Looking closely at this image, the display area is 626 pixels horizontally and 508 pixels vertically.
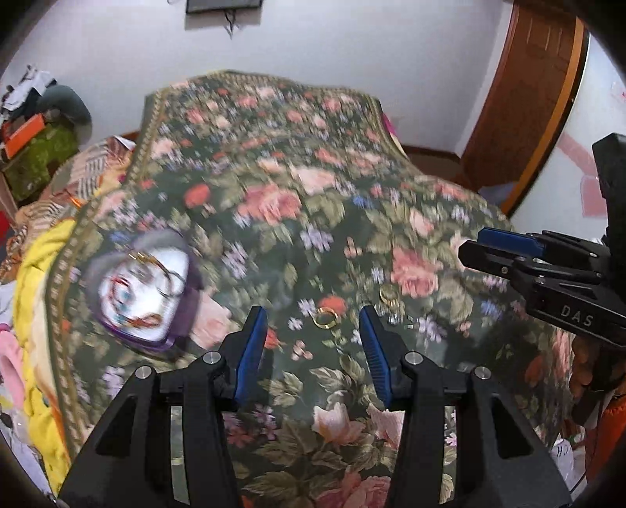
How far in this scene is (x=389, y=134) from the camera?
71.2 cm

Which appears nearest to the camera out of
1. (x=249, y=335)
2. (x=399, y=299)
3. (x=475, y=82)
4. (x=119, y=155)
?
(x=249, y=335)

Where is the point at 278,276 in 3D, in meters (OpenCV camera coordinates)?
(-0.029, 0.020, 0.197)

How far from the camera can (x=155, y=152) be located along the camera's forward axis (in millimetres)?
371

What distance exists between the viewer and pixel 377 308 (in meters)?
0.201

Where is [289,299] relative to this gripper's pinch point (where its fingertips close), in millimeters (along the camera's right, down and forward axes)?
(-19, 4, 61)

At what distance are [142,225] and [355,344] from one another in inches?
9.21

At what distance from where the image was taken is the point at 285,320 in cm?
18.1

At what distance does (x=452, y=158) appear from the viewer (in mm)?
1946

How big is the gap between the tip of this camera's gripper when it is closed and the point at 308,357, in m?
0.050

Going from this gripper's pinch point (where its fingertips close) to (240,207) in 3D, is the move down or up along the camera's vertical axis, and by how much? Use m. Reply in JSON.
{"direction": "up", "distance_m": 0.076}

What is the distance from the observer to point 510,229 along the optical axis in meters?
0.254

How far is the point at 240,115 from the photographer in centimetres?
52.6

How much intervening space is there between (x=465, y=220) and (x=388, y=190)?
0.334 ft

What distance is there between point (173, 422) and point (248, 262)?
14.2cm

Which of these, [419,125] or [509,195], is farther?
[419,125]

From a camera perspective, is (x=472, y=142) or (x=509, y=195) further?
(x=472, y=142)

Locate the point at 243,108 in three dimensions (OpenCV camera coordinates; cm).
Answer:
(-18.9, -38.2, 54.1)

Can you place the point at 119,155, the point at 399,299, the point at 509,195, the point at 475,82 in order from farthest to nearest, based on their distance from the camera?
1. the point at 475,82
2. the point at 509,195
3. the point at 119,155
4. the point at 399,299

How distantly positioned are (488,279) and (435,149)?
2.111 m

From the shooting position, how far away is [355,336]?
0.587ft

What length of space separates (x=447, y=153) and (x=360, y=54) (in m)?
1.302

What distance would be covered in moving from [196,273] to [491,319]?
258mm

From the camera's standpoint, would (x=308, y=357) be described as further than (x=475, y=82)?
No

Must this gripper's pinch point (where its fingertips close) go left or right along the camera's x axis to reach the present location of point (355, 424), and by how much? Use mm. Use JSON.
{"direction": "right", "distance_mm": 29}

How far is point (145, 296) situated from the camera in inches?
5.60

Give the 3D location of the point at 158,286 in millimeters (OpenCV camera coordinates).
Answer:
(-115, 26, 150)
